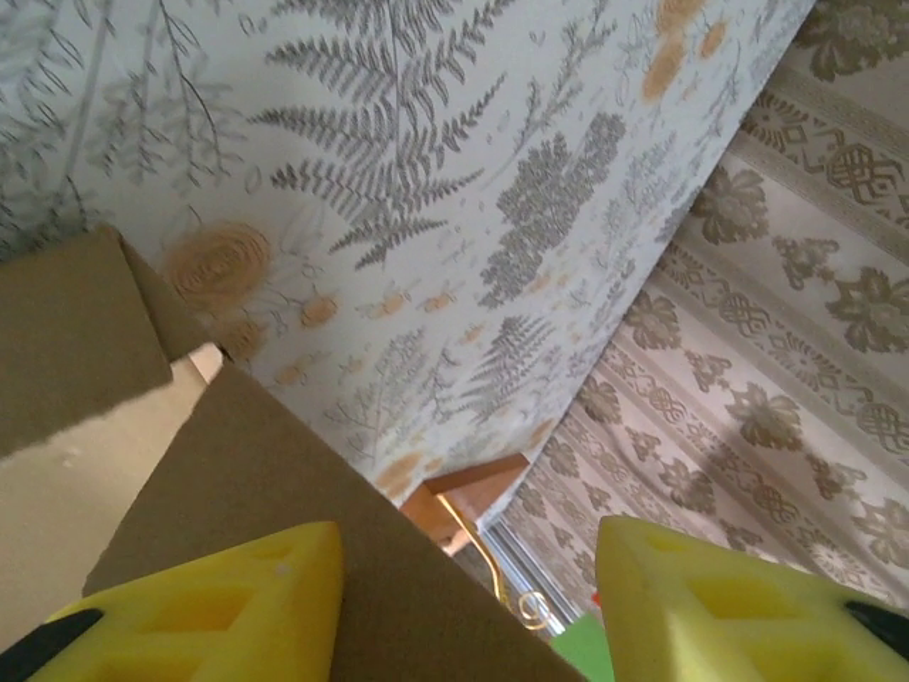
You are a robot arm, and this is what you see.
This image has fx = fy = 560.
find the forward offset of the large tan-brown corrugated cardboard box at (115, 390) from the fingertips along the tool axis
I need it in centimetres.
3.1 centimetres
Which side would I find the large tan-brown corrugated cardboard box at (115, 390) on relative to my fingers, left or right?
left
